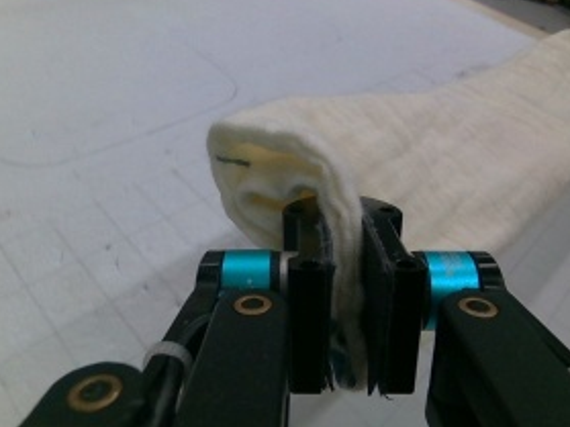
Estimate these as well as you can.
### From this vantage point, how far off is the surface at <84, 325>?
15.6 cm.

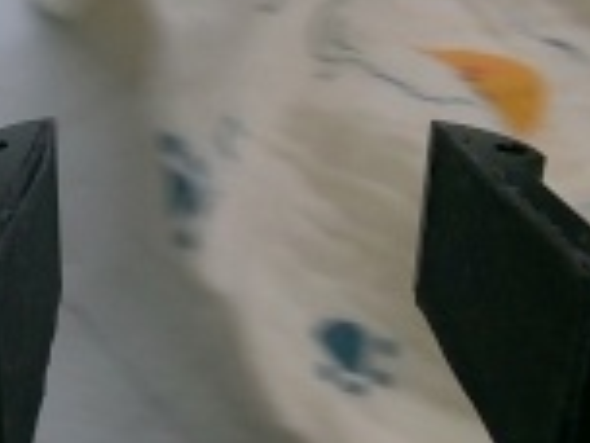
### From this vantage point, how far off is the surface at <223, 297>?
15.5 cm.

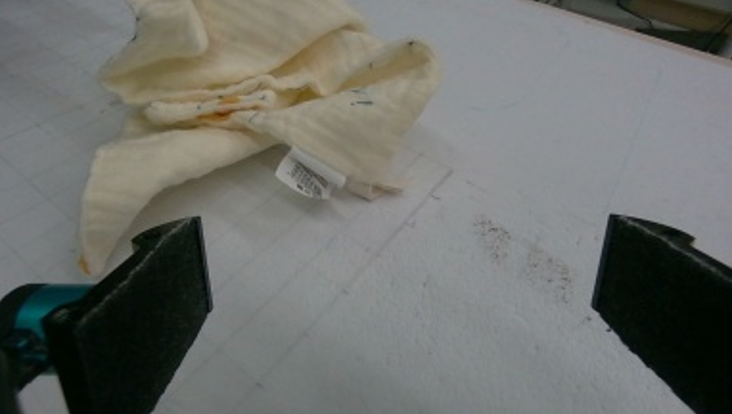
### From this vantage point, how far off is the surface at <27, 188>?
19.2 cm.

